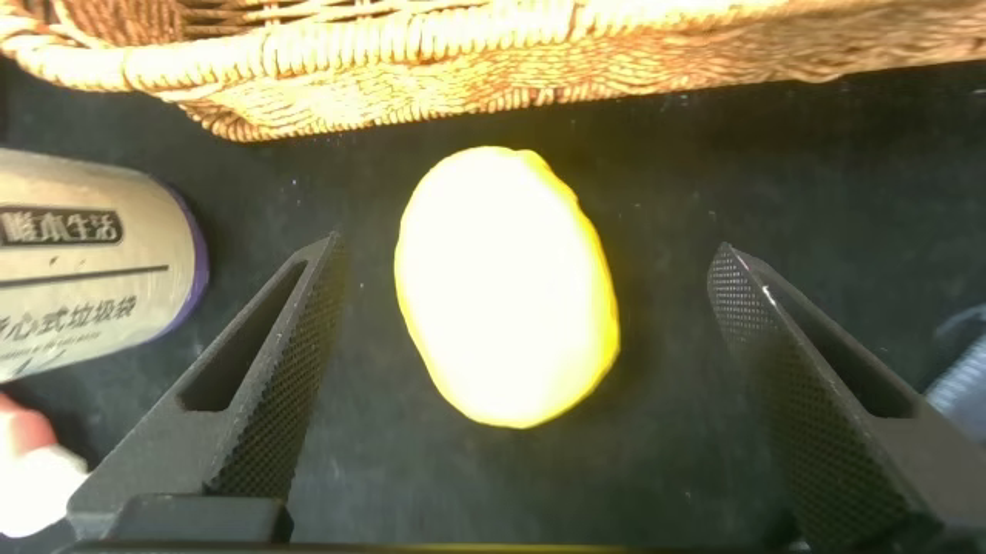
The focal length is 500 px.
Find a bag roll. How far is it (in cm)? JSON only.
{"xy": [85, 285], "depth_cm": 13.1}
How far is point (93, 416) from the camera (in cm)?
18.9
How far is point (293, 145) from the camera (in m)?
0.173
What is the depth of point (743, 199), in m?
0.165
